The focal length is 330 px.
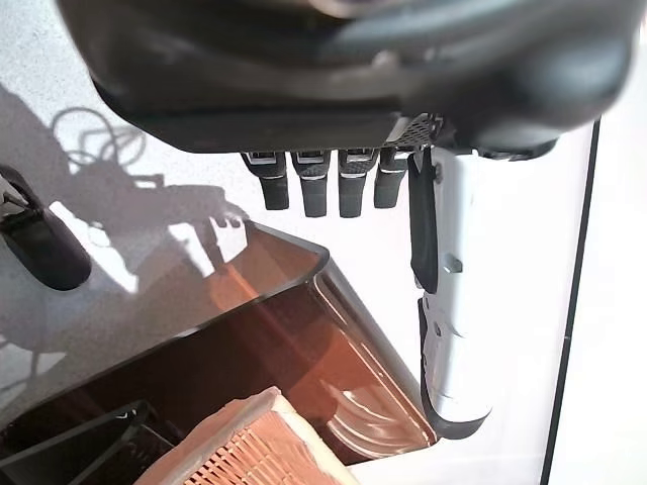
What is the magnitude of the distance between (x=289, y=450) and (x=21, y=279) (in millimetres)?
429

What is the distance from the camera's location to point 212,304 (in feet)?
1.81

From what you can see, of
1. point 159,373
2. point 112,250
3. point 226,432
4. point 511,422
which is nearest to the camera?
point 226,432

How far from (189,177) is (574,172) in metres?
1.62

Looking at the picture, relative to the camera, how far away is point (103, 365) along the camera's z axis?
1.542 feet

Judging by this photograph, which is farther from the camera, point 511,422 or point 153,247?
point 511,422

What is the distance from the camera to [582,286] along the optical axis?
1.48m

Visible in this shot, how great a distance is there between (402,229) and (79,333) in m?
0.62

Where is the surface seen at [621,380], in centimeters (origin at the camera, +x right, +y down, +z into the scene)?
(119.0, 58.8, 132.2)

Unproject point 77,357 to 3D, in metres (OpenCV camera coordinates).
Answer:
(-0.355, 0.168, 0.454)

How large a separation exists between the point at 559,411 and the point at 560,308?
0.46 metres

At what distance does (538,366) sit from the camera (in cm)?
135.7

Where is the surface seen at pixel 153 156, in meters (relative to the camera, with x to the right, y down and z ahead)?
(-0.271, -0.123, 0.495)

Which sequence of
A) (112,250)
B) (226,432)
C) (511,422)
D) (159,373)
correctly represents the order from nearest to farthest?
(226,432), (159,373), (112,250), (511,422)

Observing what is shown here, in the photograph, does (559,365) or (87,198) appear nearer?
(87,198)

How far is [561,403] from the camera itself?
1.44 meters

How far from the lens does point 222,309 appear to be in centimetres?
56.1

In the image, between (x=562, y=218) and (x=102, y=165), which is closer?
(x=102, y=165)

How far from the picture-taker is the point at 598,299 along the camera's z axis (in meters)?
1.43

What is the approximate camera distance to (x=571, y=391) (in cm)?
143.7

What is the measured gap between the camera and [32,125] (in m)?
0.42

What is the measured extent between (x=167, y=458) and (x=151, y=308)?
34.8cm

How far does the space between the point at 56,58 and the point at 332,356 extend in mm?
522
